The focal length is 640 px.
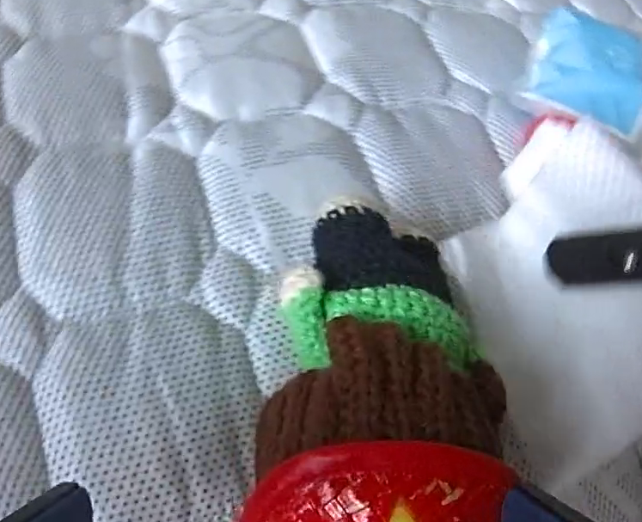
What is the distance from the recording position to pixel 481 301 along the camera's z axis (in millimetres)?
217

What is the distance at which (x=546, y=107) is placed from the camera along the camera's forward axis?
0.273 meters

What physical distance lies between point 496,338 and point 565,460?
0.048 metres

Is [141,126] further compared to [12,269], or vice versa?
[141,126]

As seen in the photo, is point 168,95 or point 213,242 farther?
point 168,95

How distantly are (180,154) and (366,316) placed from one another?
10.2 cm

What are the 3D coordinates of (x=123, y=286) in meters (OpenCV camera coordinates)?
(-0.063, 0.007, 0.198)

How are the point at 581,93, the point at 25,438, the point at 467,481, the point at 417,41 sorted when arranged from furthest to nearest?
the point at 417,41
the point at 581,93
the point at 25,438
the point at 467,481

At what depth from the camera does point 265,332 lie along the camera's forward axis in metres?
0.204

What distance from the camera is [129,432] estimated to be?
0.173 m

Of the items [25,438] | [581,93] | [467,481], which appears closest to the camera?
[467,481]

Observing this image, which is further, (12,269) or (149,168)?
(149,168)

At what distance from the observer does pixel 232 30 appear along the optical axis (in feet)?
0.908

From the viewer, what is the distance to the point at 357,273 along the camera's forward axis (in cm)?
18.9

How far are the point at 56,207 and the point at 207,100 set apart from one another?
3.08 inches

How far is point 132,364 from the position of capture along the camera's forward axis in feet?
0.608

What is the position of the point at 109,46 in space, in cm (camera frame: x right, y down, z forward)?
(-8.8, -9.3, 25.3)

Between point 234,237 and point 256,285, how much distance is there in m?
0.020

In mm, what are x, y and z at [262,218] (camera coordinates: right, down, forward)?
(-21, -15, 226)

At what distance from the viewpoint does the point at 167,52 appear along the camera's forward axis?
0.259 meters

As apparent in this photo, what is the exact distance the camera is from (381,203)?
0.804 ft

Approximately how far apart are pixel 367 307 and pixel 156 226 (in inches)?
3.18

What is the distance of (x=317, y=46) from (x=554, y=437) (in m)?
0.197
